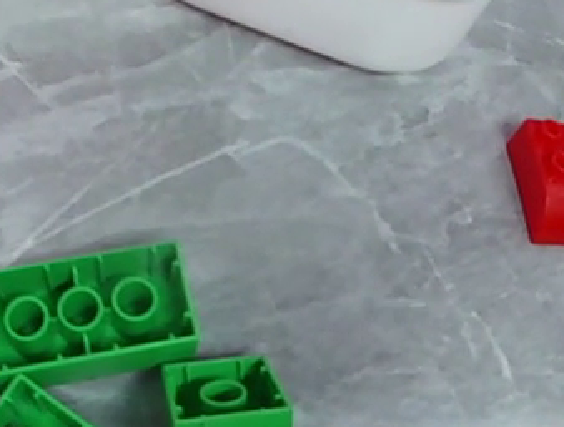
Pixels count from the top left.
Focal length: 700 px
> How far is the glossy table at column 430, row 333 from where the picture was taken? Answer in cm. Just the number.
23.2
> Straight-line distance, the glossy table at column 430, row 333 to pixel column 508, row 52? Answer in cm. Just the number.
15.3
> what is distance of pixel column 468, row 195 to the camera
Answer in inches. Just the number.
10.4
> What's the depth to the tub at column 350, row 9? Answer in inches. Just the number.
9.7
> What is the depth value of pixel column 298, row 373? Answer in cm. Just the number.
21.6
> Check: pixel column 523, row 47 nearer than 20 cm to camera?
no
